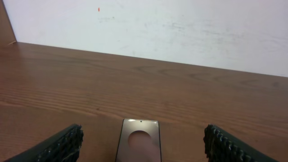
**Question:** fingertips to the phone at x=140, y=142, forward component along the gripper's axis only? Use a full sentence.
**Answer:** Looking down the gripper's axis, the fingertips are behind the phone at x=140, y=142 by 12.6 cm.

